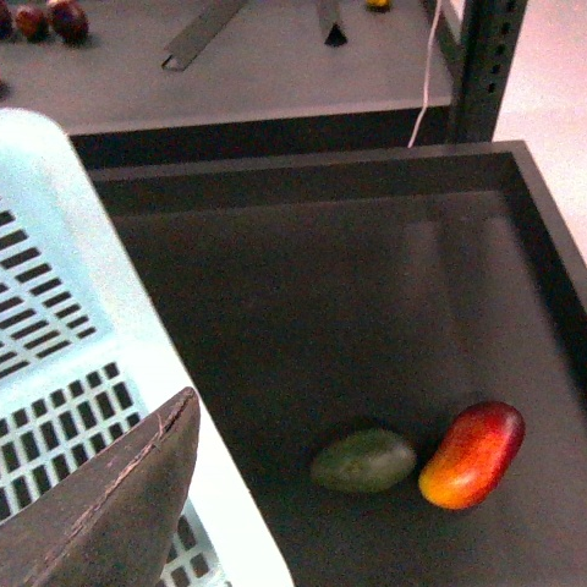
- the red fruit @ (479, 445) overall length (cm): 11.5
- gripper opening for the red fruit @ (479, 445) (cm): 6.1
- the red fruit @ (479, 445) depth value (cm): 45.0
